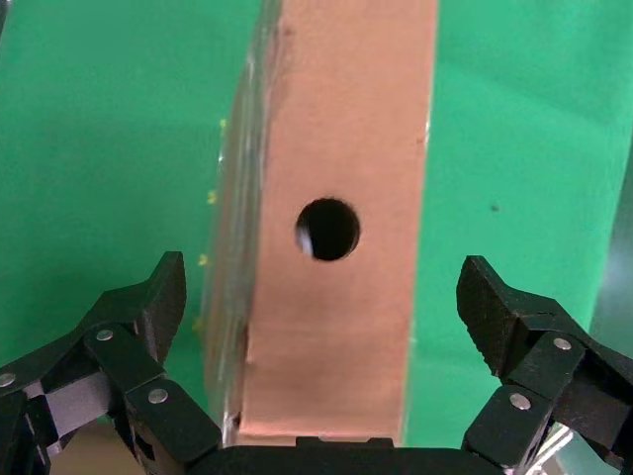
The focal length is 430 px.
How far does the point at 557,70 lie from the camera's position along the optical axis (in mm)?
468

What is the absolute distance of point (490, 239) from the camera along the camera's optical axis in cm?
44.5

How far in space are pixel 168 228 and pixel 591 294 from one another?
0.444 metres

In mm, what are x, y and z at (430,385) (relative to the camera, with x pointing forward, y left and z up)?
(426, -111, -145)

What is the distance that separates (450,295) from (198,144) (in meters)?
0.280

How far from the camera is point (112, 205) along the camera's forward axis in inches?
14.04

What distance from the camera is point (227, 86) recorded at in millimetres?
384

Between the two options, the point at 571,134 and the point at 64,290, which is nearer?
the point at 64,290

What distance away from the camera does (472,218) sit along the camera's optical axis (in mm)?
441

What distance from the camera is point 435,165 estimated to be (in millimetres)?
433

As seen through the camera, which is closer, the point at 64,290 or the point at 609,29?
the point at 64,290

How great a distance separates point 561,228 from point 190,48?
41.2 centimetres

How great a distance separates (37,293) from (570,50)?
57.2 cm

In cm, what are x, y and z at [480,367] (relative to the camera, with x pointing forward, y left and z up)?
(44.0, -16.5, -13.1)

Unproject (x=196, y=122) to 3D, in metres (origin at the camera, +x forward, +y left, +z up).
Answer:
(0.376, 0.106, 0.101)

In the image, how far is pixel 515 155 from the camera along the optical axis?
45.4 centimetres

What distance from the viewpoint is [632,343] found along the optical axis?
488 mm

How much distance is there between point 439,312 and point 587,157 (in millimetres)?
238

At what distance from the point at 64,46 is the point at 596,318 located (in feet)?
1.925

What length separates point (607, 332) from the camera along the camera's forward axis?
48.2 centimetres
